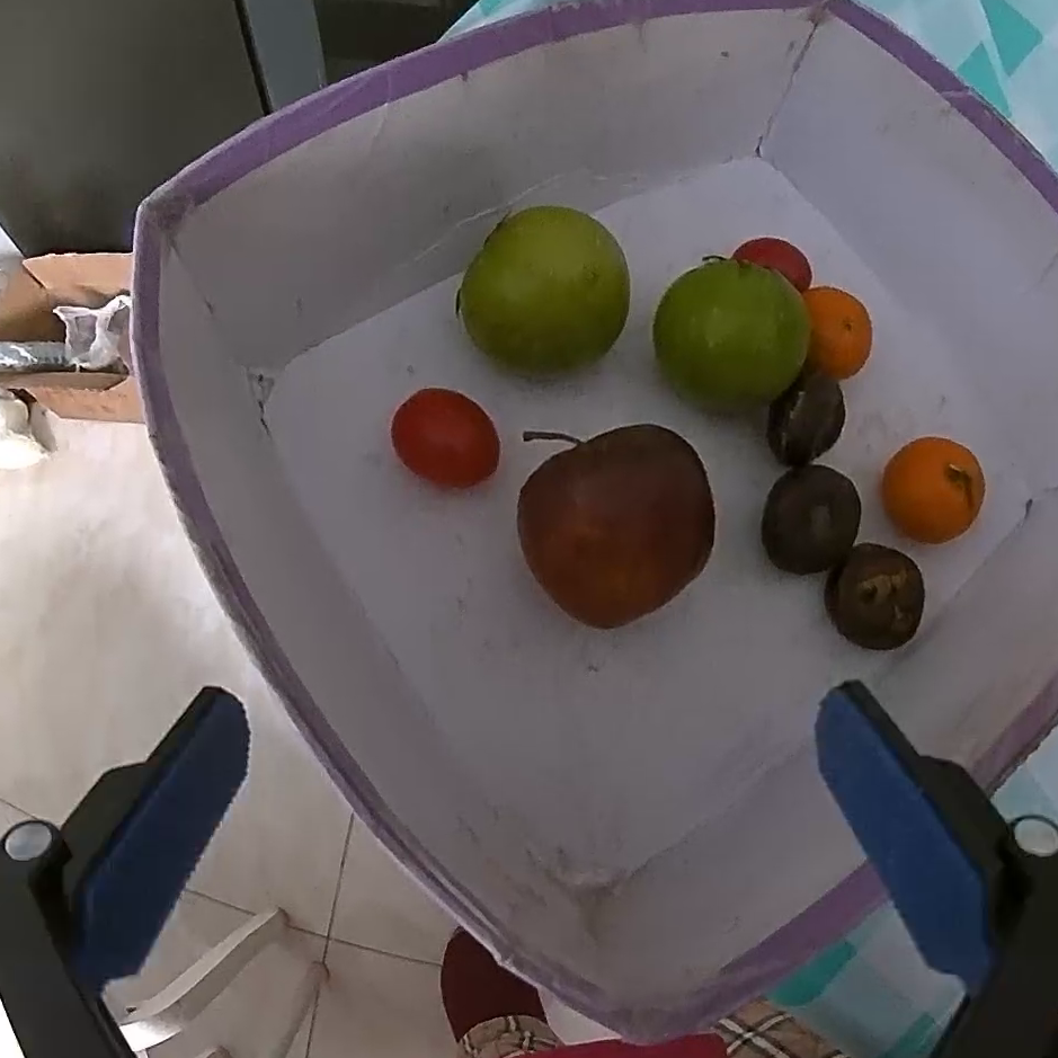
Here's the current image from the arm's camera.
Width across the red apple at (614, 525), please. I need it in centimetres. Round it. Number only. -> 6
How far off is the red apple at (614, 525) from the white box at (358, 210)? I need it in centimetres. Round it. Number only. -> 14
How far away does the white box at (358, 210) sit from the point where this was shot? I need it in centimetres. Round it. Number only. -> 22
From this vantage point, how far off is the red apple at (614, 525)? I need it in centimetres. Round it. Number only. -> 20
